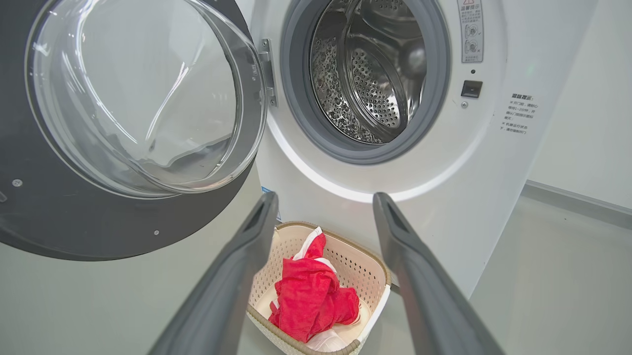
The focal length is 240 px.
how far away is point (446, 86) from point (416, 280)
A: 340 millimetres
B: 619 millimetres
A
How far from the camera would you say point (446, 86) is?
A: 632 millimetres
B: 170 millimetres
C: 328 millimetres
C
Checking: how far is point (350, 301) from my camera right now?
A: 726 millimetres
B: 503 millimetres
B
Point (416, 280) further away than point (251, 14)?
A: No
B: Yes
A
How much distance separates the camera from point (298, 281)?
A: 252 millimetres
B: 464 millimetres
B
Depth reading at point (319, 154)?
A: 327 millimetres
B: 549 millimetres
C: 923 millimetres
B
